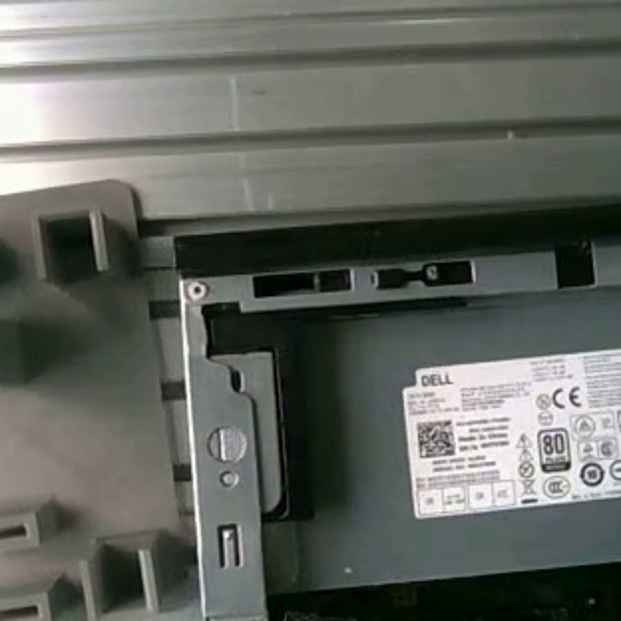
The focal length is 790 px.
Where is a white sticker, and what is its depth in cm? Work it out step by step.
Pixel: (566, 428)
Endpoints: (533, 359), (547, 504)
Size in the image = sqrt((547 - 533)^2 + (504 - 359)^2) = 146 px
Real size ≈ 4.2 cm
Distance = focal length * real size / size in the image = 790 * 4.2 / 146 = 22.7 cm
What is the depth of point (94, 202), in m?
0.377
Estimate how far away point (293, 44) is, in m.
0.386
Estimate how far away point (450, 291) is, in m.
0.216
